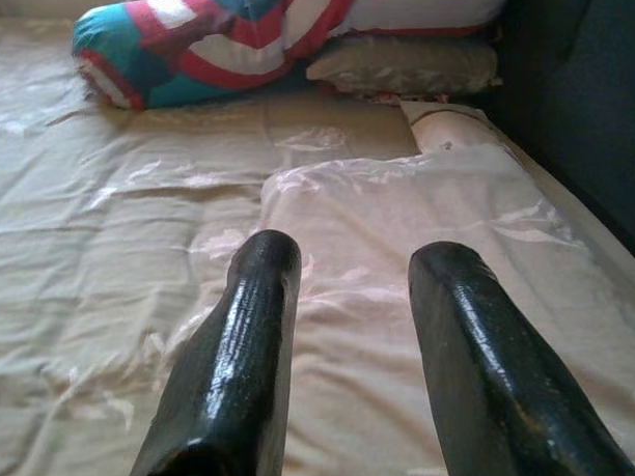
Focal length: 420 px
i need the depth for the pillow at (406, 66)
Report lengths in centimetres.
83.3 centimetres
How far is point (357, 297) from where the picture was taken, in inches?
15.3 inches
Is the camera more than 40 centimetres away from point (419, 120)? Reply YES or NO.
YES
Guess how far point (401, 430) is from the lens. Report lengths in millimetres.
295 millimetres
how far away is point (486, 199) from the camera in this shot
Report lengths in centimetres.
48.5 centimetres
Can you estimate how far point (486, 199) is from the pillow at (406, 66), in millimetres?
461 millimetres
